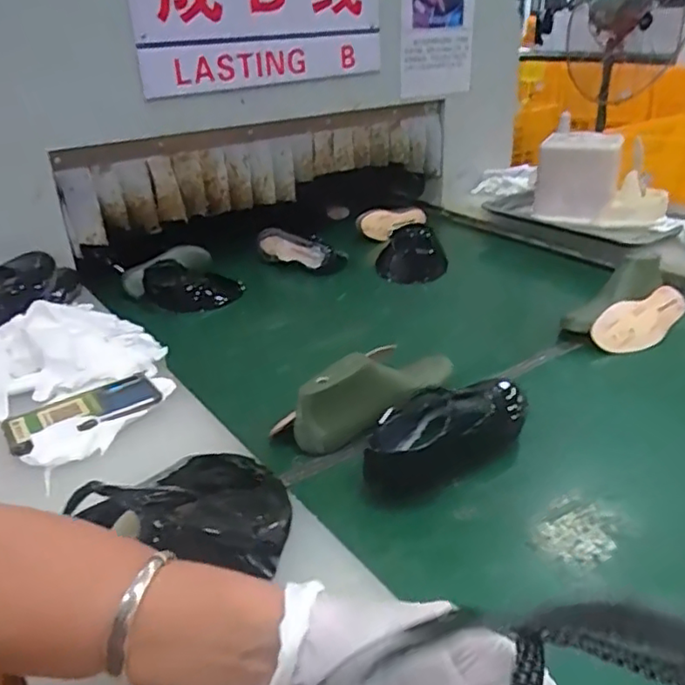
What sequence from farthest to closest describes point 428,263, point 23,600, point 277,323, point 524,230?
point 524,230 → point 428,263 → point 277,323 → point 23,600

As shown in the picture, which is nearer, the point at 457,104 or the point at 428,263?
the point at 428,263

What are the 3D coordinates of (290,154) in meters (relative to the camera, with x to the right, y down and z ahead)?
(-0.100, -0.362, 1.217)

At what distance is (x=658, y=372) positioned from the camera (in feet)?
2.771

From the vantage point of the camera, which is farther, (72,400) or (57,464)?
(72,400)

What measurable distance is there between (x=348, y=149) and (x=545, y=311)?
0.508m

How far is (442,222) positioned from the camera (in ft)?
4.875

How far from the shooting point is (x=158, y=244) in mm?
1203

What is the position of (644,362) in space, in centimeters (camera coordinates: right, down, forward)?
(41.6, 2.7, 87.1)

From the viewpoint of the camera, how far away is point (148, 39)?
1001mm

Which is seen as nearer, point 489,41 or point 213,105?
point 213,105

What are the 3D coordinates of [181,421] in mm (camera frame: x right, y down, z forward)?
(-183, 90, 721)

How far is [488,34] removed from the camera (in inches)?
51.34

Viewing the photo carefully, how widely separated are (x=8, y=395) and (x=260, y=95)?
25.92 inches

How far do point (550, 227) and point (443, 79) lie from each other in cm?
37.5

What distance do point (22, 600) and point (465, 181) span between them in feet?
4.492

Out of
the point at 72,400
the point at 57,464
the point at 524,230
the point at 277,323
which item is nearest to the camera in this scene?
the point at 57,464

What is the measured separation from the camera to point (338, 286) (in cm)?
113.6

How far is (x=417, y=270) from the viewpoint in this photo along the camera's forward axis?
1.203m

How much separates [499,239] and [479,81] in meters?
0.337

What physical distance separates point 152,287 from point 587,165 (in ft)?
2.720

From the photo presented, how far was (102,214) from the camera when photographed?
1.097 meters

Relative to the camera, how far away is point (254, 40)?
1053 millimetres
